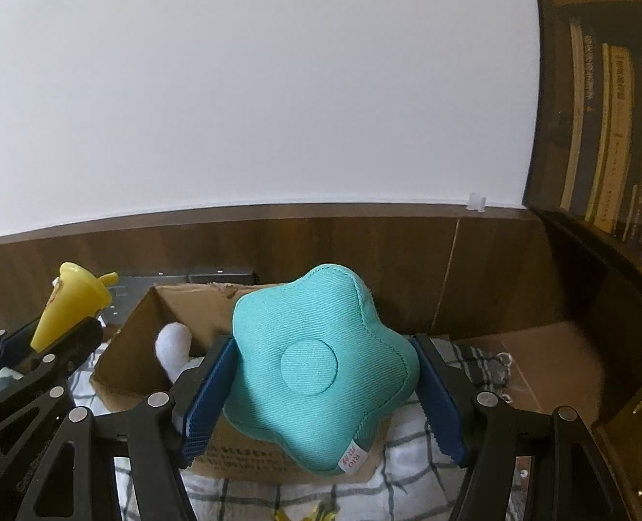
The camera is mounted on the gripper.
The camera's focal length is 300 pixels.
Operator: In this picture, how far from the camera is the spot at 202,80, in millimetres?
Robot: roughly 274 millimetres
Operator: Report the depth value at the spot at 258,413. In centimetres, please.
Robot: roughly 9.4 centimetres
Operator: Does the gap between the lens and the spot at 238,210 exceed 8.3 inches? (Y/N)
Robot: Y
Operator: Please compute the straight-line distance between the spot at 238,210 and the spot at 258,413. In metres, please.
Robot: roughly 0.273 metres
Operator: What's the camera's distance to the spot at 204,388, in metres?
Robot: roughly 0.077 metres
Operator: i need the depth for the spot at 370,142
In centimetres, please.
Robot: roughly 32.4 centimetres
